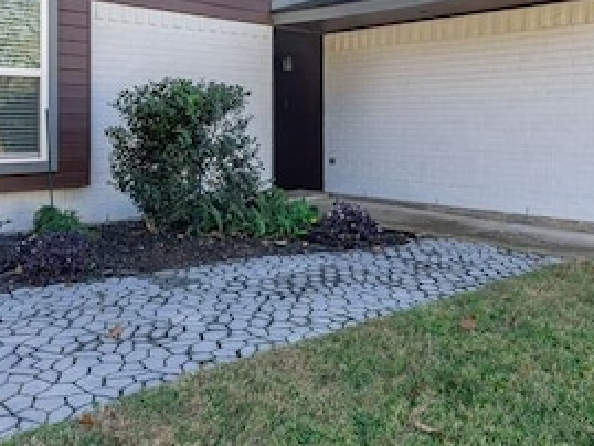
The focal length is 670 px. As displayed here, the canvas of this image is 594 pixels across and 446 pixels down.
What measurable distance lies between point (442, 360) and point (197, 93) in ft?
12.1

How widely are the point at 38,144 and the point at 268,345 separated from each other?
395 centimetres

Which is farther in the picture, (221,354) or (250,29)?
(250,29)

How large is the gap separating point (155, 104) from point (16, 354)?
10.5ft

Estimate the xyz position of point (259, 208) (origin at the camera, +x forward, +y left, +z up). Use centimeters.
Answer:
(716, 42, 18)

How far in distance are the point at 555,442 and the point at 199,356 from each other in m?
1.80

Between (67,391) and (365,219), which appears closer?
(67,391)

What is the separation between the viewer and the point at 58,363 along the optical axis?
3.61 meters

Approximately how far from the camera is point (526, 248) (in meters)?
6.96

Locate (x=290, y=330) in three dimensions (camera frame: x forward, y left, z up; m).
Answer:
(4.25, 0.05, -0.64)

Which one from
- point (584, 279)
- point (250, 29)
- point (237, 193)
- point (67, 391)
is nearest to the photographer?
point (67, 391)

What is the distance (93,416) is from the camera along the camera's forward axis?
118 inches

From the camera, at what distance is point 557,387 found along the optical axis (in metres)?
3.47

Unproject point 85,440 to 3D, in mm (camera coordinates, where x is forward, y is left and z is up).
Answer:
(2769, 857, -853)

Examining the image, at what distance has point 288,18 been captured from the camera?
8.99m

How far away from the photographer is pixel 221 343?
4.00 m

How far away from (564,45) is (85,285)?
6013mm

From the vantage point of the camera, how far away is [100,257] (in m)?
5.86

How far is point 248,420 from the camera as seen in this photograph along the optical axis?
9.84ft

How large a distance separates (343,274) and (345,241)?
1.19 meters

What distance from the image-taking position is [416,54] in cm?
921

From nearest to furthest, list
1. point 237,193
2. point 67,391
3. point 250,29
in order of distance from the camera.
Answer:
point 67,391 < point 237,193 < point 250,29
